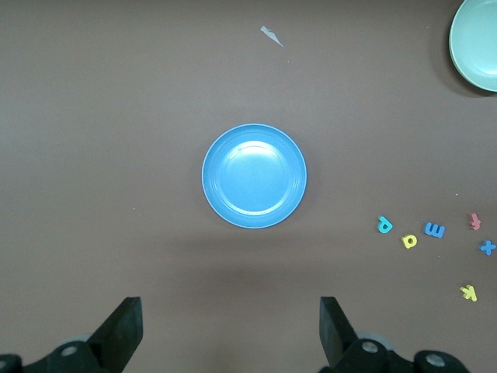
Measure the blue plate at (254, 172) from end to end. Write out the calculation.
Physical size ≈ 19.6 cm
Edge pixels: (254, 123), (254, 228)
Size in the image = 228 - 123 = 105 px
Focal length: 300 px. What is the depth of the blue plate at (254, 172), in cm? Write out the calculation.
Depth = focal length × physical size / size in the image = 300 × 19.6 / 105 = 56.0 cm
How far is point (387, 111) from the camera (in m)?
0.577
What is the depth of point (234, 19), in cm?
56.8
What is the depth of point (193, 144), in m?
0.587
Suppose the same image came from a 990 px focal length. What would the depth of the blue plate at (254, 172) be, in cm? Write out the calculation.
Depth = focal length × physical size / size in the image = 990 × 19.6 / 105 = 184.8 cm
